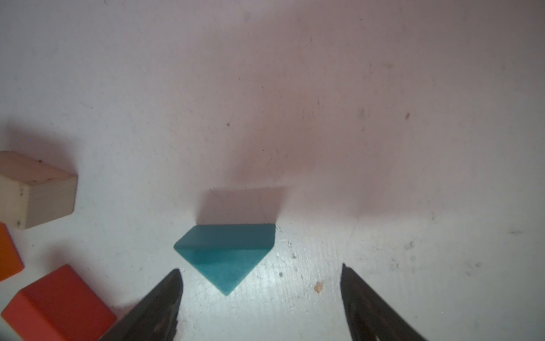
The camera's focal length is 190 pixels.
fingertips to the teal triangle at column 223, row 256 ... 1 inch
